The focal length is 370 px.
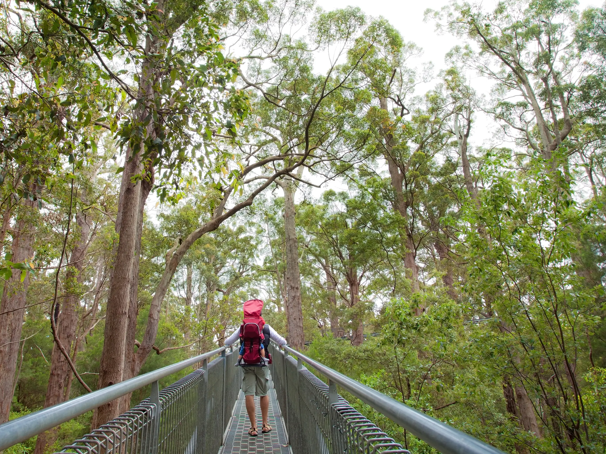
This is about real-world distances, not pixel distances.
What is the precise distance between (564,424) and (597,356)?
5125mm

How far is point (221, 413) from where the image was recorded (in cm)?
396

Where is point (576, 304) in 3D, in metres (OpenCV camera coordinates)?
(3.54, 1.01, 5.23)

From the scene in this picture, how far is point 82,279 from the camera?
9.51 m

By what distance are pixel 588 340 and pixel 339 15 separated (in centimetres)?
827

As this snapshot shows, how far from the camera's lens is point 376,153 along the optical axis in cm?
1034

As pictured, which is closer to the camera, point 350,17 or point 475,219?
point 475,219

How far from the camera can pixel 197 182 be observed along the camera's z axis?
3.21 meters

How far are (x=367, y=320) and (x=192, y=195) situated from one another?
11491 mm

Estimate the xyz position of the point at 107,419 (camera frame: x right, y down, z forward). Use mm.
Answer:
(-2006, 1977, 3548)

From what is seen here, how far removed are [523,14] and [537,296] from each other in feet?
39.9

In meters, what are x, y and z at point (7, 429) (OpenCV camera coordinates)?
(-0.59, 0.41, 0.67)

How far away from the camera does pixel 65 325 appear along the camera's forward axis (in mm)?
9906

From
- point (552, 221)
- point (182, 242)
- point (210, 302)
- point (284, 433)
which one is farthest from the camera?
point (210, 302)

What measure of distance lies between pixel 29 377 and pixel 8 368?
29.1 ft

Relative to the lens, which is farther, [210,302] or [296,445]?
[210,302]

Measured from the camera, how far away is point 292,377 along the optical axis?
3.41 metres

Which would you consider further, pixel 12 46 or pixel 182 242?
pixel 182 242

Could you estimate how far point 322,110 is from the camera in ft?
28.8

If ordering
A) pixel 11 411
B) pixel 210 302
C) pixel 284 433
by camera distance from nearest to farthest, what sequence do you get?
pixel 284 433, pixel 11 411, pixel 210 302

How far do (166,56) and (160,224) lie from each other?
11.9 meters

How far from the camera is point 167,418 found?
1.92 metres

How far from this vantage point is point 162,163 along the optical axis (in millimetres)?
2409
